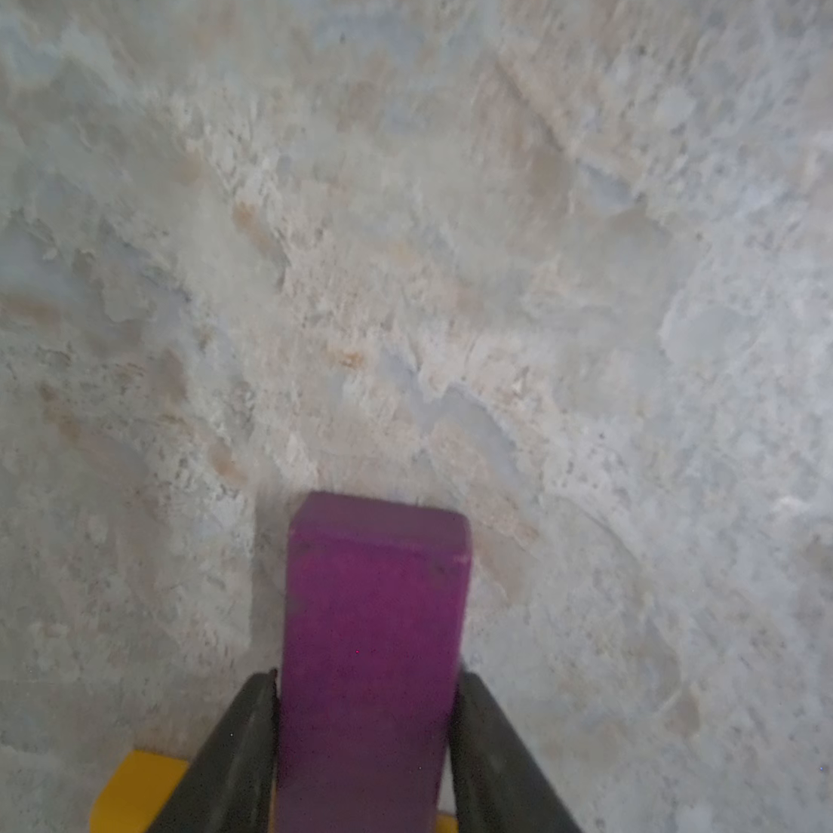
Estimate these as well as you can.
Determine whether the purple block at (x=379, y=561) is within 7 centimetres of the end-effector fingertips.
Yes
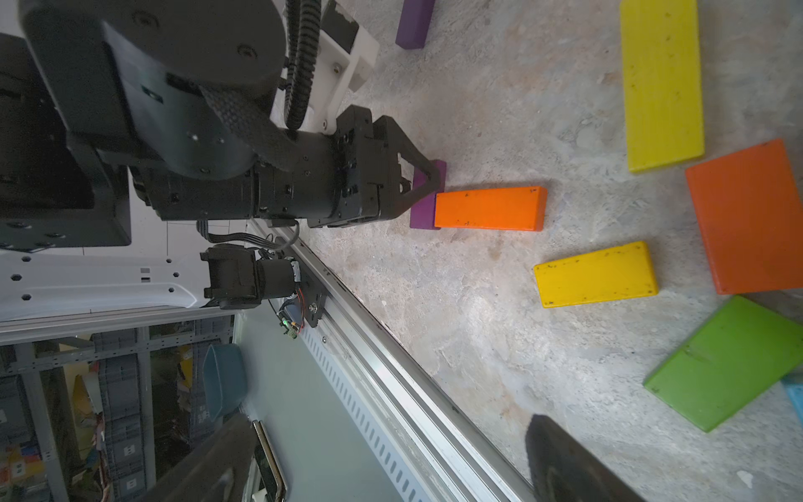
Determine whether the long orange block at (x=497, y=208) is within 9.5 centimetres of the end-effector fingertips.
No
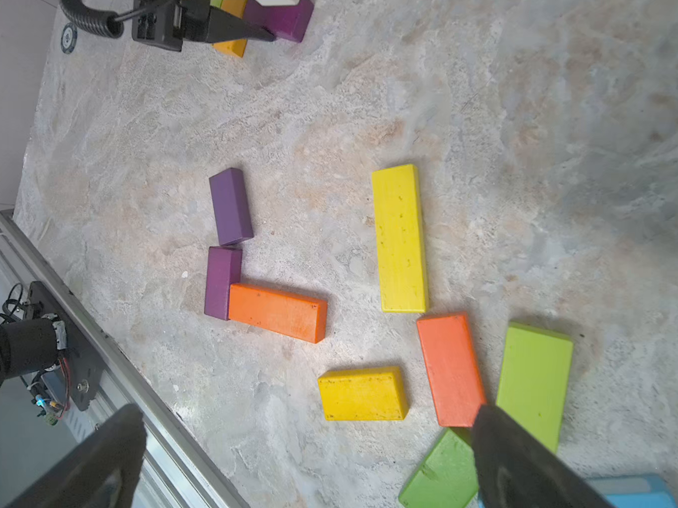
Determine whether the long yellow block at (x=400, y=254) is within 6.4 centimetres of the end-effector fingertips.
No
